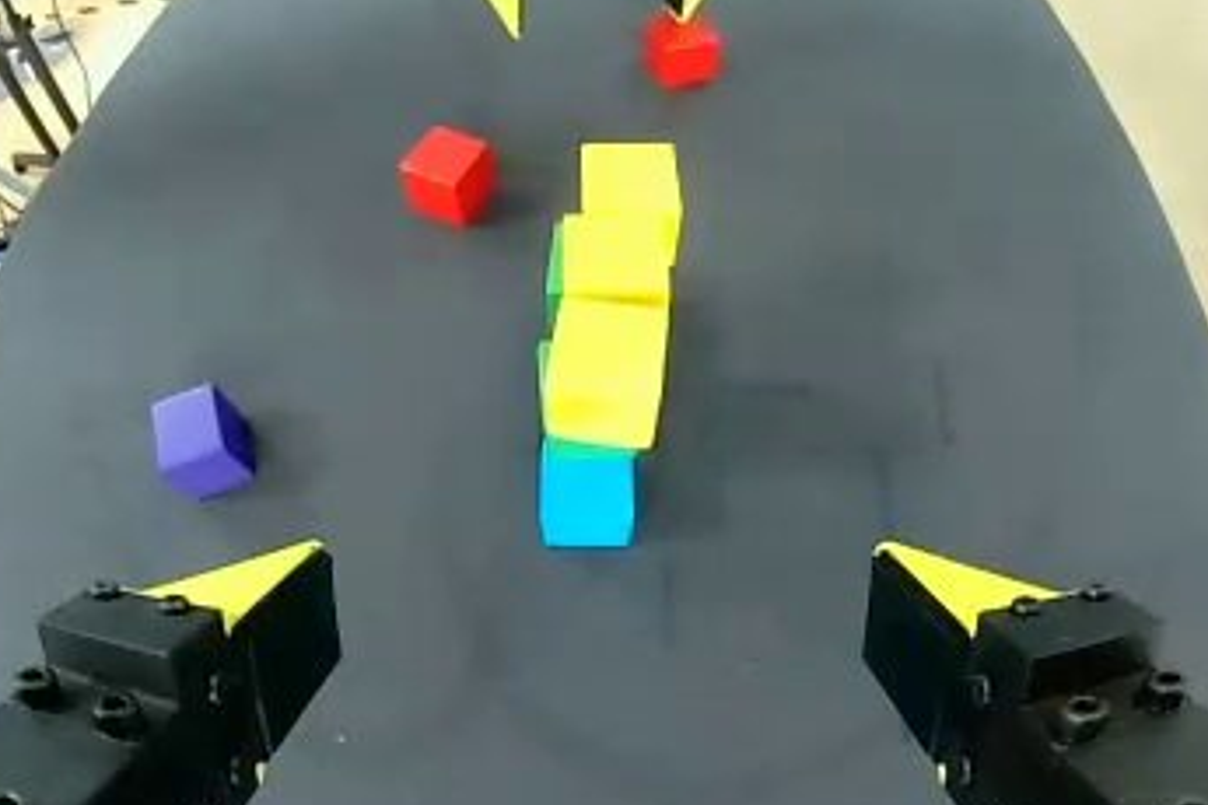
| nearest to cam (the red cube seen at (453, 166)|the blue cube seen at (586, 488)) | blue cube |
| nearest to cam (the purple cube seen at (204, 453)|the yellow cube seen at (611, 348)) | yellow cube |
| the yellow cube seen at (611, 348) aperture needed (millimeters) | 30 |
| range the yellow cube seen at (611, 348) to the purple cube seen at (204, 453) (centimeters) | 16 |
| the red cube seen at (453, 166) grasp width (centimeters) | 4 |
